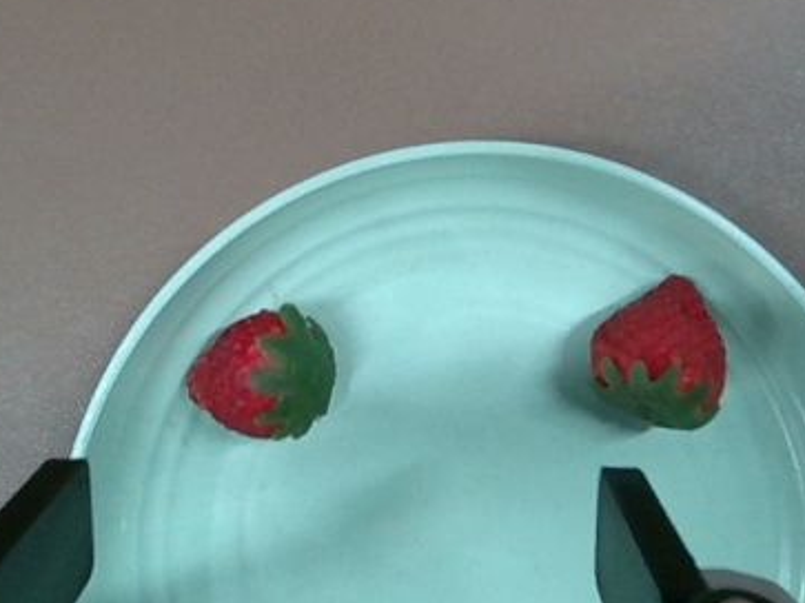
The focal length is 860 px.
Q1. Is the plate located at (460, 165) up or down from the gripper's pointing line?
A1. up

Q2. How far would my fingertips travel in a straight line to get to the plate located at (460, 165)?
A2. about 86 mm

